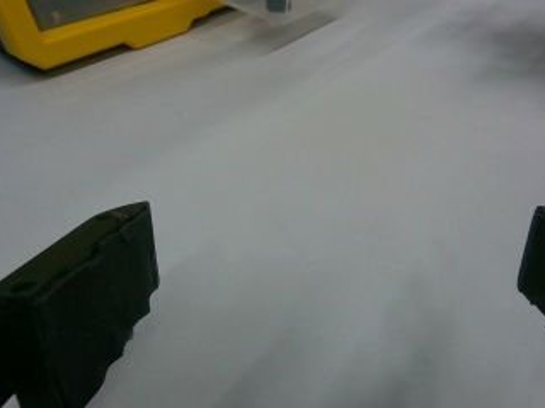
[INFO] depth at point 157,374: 5.0 inches
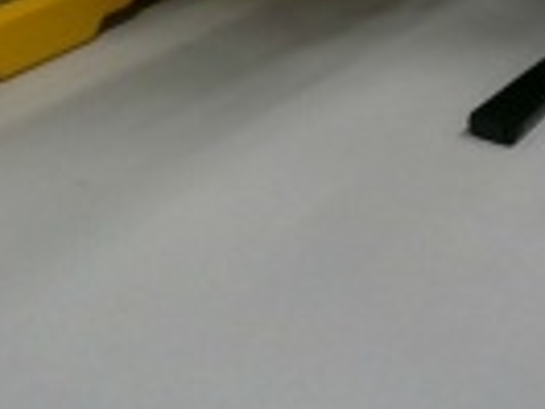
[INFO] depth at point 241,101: 13.4 inches
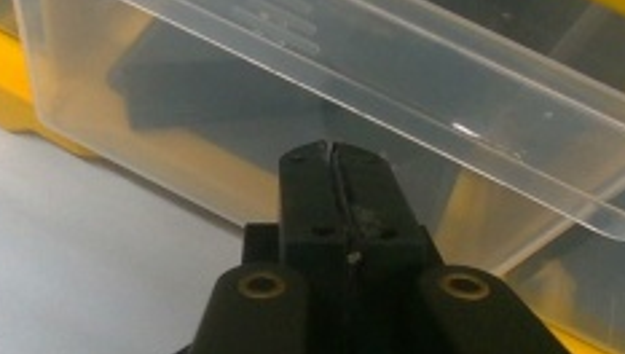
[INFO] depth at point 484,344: 2.5 inches
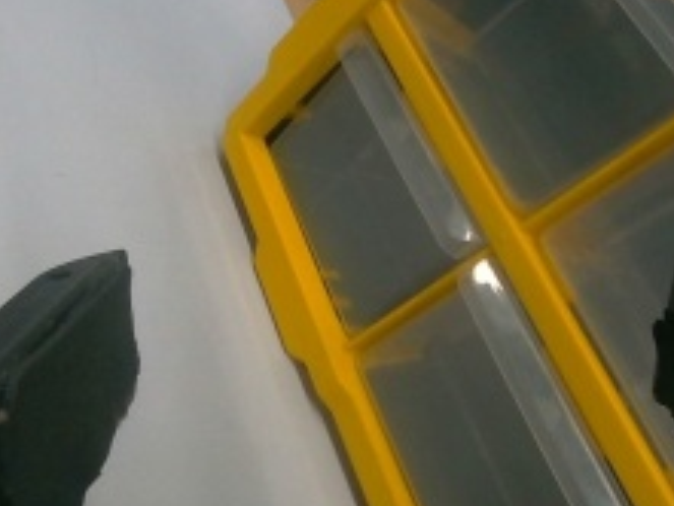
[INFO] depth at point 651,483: 8.1 inches
